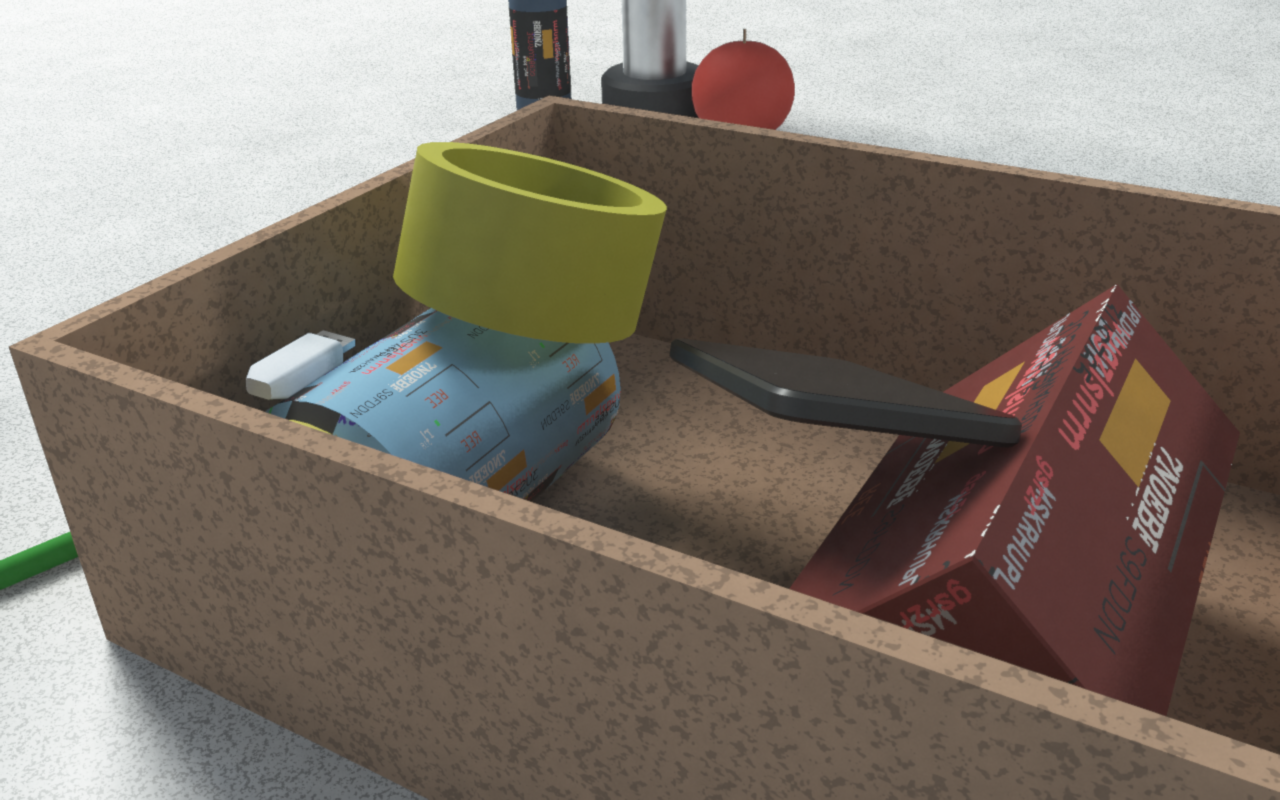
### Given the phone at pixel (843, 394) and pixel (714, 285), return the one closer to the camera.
phone at pixel (843, 394)

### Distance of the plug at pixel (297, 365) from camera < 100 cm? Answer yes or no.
Yes

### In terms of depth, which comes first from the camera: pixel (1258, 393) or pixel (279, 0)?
pixel (1258, 393)

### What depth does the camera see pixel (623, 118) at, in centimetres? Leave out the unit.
55.8

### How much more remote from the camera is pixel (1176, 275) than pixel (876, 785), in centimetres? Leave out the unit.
20.4

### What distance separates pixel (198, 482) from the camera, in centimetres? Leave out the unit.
34.3

